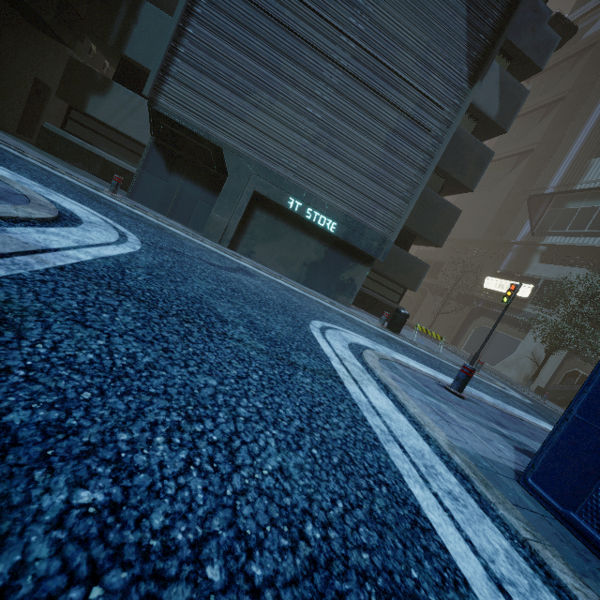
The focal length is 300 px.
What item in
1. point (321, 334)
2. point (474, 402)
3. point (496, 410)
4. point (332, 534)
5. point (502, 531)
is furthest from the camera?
point (496, 410)

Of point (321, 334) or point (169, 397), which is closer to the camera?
point (169, 397)

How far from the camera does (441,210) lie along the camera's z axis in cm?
1446

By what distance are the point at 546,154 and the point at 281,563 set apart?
42874 millimetres

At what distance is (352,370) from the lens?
375cm

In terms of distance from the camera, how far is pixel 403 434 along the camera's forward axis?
2.62 metres

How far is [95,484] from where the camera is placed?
3.20 feet

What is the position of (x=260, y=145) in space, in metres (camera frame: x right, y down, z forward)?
(-1.30, -5.02, 9.77)

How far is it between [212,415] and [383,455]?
4.13 feet

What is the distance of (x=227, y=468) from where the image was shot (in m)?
1.31

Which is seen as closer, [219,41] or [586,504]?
[586,504]

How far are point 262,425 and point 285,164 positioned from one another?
982 centimetres

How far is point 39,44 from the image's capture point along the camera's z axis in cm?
1220

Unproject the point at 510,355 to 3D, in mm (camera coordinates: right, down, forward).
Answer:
(17912, 4747, 25531)

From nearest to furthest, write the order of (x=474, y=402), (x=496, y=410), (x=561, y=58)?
1. (x=474, y=402)
2. (x=496, y=410)
3. (x=561, y=58)

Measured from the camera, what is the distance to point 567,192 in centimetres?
2758

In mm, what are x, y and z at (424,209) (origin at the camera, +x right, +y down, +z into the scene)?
(5923, -4314, 14305)

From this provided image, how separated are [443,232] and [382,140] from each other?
6463mm

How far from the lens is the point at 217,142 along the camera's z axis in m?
9.55

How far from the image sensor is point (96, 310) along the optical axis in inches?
80.1

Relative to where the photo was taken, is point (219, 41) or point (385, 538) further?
point (219, 41)

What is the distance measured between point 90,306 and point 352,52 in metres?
11.4

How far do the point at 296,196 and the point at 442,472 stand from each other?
372 inches
